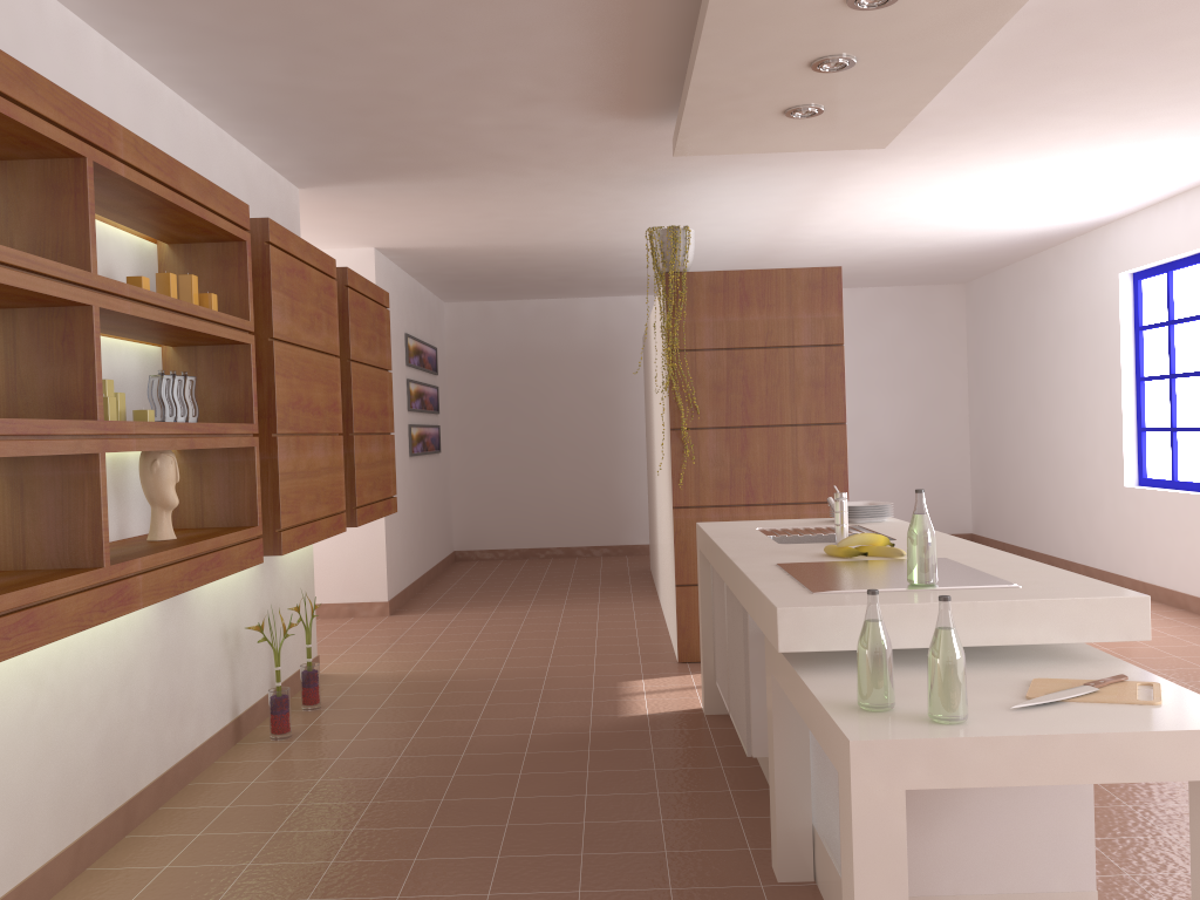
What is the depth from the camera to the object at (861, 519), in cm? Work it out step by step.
Edges: (827, 518), (895, 519)
Real span across the view ≈ 28.1 cm
Apparent span = √((895 − 827)² + (519 − 518)²) = 68 px
Focal length ≈ 1040 px
Distance from the camera = focal length × real span / apparent span = 1040 × 28.1 / 68 = 429.8 cm
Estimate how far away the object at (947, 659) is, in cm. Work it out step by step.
Edges: (945, 595), (948, 724)
Real span across the view ≈ 23.8 cm
Apparent span = √((948 − 945)² + (724 − 595)²) = 129 px
Distance from the camera = focal length × real span / apparent span = 1040 × 23.8 / 129 = 191.9 cm
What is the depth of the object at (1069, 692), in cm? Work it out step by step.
Edges: (1013, 709), (1127, 676)
Real span across the view ≈ 23.6 cm
Apparent span = √((1127 − 1013)² + (709 − 676)²) = 119 px
Distance from the camera = focal length × real span / apparent span = 1040 × 23.6 / 119 = 206.3 cm
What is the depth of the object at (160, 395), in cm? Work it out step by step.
Edges: (161, 369), (166, 421)
Real span across the view ≈ 15.7 cm
Apparent span = √((166 − 161)² + (421 − 369)²) = 52 px
Distance from the camera = focal length × real span / apparent span = 1040 × 15.7 / 52 = 314.0 cm
